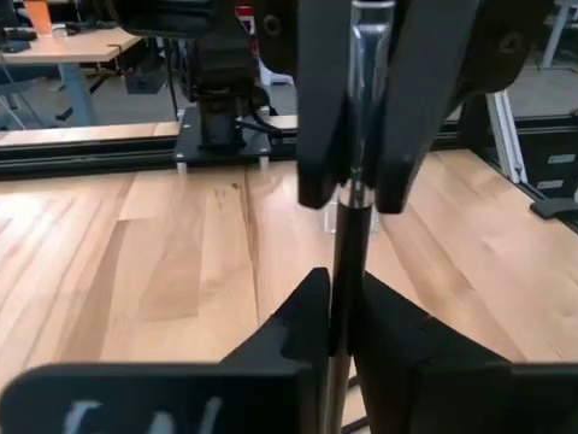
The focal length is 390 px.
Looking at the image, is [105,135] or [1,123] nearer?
[105,135]

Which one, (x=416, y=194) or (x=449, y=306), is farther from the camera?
(x=416, y=194)

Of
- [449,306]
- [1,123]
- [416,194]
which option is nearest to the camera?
[449,306]

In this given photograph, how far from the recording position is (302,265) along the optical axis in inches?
13.97

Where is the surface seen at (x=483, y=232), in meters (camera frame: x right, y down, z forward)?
(0.202, 0.016, 0.396)

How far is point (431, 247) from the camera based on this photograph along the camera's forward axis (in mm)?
375

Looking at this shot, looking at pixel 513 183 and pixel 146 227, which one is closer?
pixel 146 227

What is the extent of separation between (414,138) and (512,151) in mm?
517

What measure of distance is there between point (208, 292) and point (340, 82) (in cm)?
28.9

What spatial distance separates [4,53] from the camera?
1.48 m

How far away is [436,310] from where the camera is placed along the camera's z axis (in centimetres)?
30.6

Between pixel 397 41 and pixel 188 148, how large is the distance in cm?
48.4

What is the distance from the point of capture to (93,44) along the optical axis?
1.66 meters

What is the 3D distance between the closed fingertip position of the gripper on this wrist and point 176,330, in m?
0.22

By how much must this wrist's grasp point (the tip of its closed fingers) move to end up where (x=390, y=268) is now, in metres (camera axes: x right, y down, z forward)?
(0.078, 0.026, 0.241)

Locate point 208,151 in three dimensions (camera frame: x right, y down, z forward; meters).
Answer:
(-0.104, -0.086, 0.514)

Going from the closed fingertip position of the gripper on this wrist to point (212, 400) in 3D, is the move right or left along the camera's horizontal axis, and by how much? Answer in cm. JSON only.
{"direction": "left", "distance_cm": 2.2}

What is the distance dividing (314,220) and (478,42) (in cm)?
32.7

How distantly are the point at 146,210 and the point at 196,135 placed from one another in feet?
0.52

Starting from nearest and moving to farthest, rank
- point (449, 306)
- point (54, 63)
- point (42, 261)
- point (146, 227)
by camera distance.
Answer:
point (449, 306) < point (42, 261) < point (146, 227) < point (54, 63)

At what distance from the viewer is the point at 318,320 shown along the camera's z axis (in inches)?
2.91

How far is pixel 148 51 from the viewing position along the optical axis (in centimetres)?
193.9

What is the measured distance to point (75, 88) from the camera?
182.8 centimetres

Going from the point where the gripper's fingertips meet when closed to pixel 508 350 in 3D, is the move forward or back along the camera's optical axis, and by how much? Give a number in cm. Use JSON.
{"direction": "forward", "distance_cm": 16.4}

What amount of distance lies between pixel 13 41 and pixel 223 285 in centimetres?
182.5

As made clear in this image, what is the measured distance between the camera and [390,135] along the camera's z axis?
63 mm

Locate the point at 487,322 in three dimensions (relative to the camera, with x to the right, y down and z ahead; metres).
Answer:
(0.154, 0.082, 0.295)
